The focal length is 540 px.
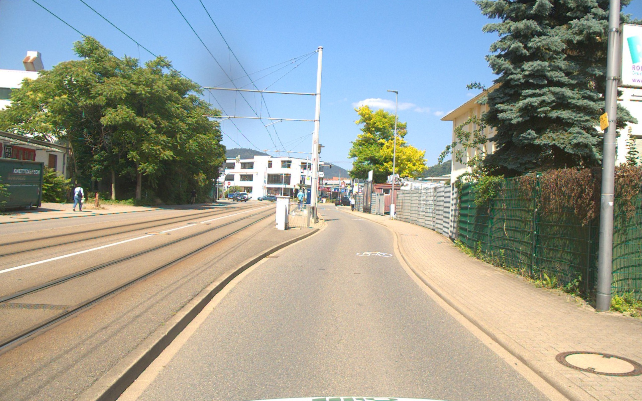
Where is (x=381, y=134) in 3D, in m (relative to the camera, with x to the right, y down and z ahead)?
(7.57, -8.28, 74.25)

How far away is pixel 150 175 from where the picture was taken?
4638cm

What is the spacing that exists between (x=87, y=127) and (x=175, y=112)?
963 cm

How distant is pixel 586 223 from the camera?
8066mm

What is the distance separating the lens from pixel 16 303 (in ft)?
20.8

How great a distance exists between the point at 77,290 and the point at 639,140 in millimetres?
20878

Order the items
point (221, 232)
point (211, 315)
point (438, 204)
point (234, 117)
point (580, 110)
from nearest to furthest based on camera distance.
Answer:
point (211, 315) → point (580, 110) → point (221, 232) → point (438, 204) → point (234, 117)

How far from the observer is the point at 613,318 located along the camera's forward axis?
681 cm

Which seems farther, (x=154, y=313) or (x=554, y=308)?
(x=554, y=308)

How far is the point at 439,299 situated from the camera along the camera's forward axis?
826cm

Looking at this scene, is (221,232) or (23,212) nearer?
(221,232)

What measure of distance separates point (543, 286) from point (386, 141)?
207ft

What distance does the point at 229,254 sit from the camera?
12.7 m

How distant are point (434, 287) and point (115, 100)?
38820 mm

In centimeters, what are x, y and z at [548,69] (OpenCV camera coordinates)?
(600, -329, 1457)

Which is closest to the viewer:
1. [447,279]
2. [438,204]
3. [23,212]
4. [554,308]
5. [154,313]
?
[154,313]

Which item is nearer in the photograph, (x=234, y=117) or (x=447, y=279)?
(x=447, y=279)

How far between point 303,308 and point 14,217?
21047 millimetres

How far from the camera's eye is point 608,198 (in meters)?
7.24

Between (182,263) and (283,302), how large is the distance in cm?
345

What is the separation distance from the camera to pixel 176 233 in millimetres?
17607

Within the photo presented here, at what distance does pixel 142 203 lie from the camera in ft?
150

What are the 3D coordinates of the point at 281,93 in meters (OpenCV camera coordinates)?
(-2.77, -6.04, 32.90)
